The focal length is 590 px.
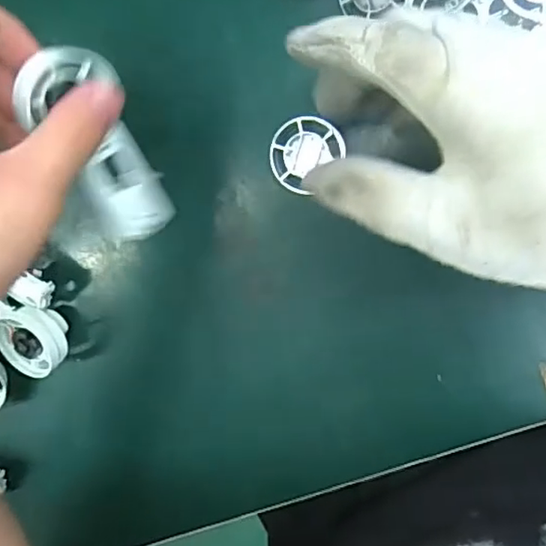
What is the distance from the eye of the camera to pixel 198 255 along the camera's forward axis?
34.7cm

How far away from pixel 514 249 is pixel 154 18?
235 millimetres

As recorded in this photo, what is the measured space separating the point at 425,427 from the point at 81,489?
0.222 meters

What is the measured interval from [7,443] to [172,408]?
4.47 inches

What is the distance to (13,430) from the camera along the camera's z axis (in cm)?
39.5

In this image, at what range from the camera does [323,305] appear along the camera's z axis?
1.065 feet

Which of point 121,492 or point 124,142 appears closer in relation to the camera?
point 124,142

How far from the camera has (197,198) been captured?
33.8 centimetres

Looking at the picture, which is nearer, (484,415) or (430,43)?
(430,43)

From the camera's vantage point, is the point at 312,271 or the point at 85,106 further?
the point at 312,271

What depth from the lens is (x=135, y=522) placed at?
1.232 ft

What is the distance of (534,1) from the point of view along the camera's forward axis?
26.3 cm

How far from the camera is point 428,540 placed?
368 mm

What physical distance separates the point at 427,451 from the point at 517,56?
0.218 m

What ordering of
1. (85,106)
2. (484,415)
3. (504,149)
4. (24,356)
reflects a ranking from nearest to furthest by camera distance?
(504,149) → (85,106) → (484,415) → (24,356)

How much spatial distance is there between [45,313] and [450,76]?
0.859 feet

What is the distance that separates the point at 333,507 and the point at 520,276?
1.012ft

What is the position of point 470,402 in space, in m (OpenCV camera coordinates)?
(0.108, 0.070, 0.315)

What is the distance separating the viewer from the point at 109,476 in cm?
38.5

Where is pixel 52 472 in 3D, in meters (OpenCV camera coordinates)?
(-0.140, 0.128, 0.394)

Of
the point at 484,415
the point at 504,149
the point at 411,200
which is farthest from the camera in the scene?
the point at 484,415

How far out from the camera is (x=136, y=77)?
33.0cm

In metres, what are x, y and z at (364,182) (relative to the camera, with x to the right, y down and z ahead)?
(0.033, -0.032, 0.207)
